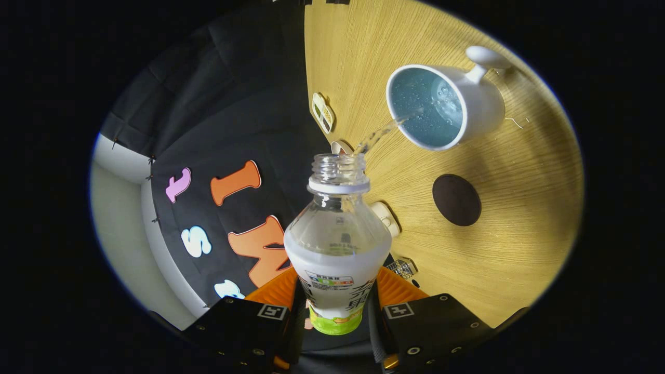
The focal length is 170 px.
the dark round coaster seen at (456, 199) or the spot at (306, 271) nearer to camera The spot at (306, 271).
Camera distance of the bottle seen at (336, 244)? Approximately 7.7 cm.
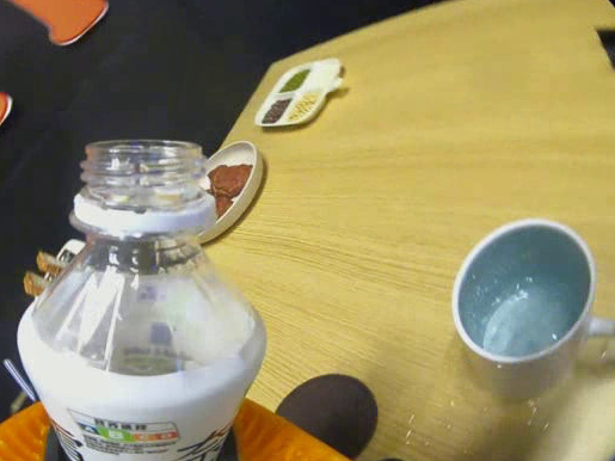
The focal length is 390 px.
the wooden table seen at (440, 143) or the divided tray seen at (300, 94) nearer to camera The wooden table.
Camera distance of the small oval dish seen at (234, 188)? Approximately 59.2 cm.
